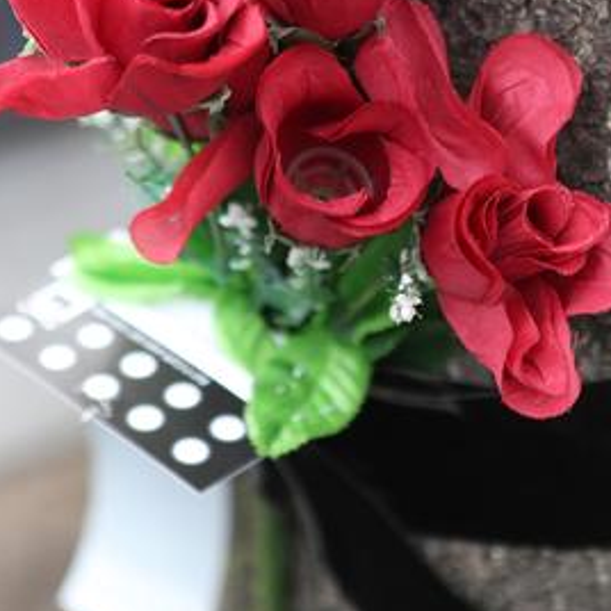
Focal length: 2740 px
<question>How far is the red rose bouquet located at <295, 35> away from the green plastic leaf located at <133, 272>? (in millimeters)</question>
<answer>About 123mm</answer>
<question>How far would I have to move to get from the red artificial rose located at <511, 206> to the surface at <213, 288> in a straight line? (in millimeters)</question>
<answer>About 123mm</answer>
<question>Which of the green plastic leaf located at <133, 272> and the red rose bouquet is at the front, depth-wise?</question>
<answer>The red rose bouquet</answer>
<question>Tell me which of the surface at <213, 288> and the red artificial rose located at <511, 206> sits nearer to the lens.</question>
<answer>The red artificial rose located at <511, 206></answer>
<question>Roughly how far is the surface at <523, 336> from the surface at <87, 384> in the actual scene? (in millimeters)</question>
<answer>About 134mm</answer>
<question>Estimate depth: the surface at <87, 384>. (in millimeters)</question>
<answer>About 697mm</answer>
